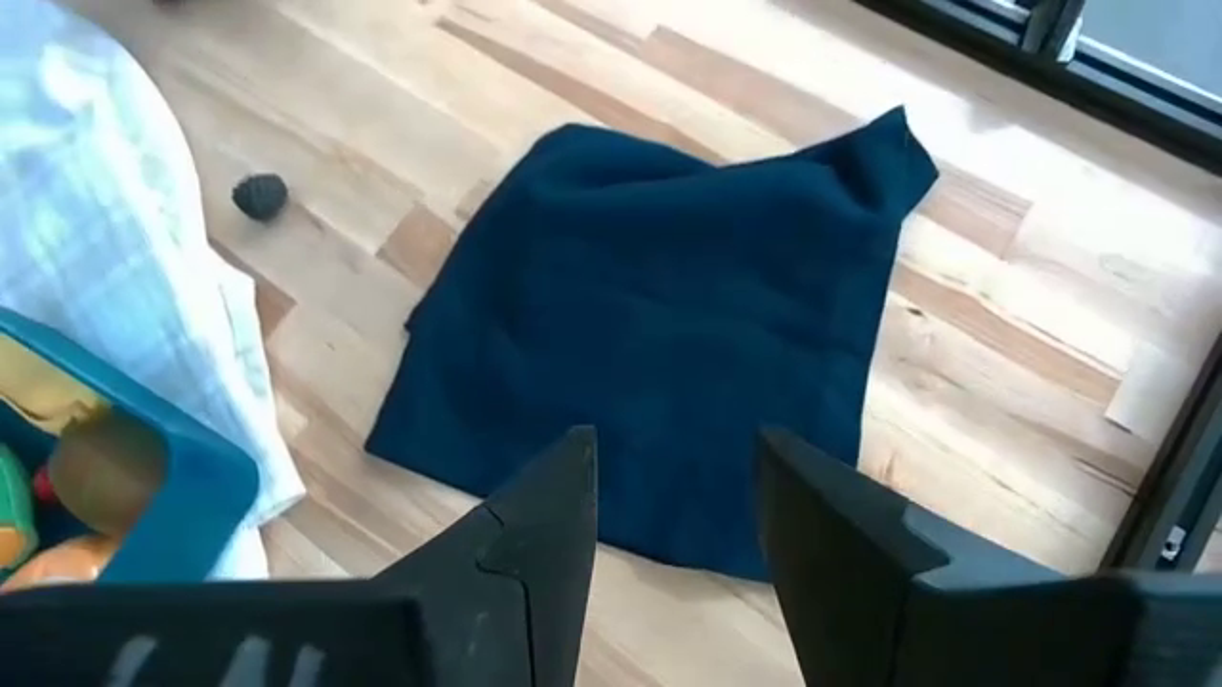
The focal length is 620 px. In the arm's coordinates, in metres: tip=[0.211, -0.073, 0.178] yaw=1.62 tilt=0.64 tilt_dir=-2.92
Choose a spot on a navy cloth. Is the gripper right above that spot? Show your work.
Navy cloth: at (652, 306)
Spot straight below the gripper: (695, 491)
Gap right in the image ~ -0.019 m
Gap up in the image ~ 0.088 m
Image right, in the arm's axes = (cos(yaw), sin(yaw)) = (cos(1.62), sin(1.62)) = (-0.049, 0.999)
Image up, in the arm's axes = (-sin(yaw), cos(yaw)) = (-0.999, -0.049)
Move = gap right * image right + gap up * image up = -0.019 * (-0.049, 0.999) + 0.088 * (-0.999, -0.049) = (-0.087, -0.023) m
Target = tip + move = (0.211, -0.073) + (-0.087, -0.023) = (0.124, -0.096) m
Length of the move = sqrt((-0.087)**2 + (-0.023)**2) = 0.090 m
Lined up (within 0.02 m)? 0.090 >= 0.02, so no
